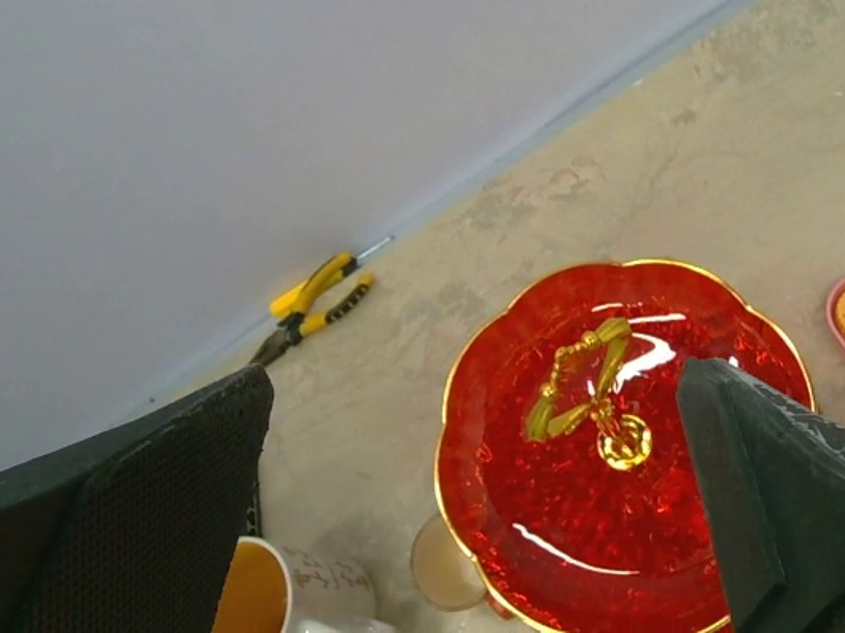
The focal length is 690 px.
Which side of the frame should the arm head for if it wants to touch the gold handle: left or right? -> right
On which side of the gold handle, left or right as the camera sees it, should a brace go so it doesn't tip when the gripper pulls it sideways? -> left
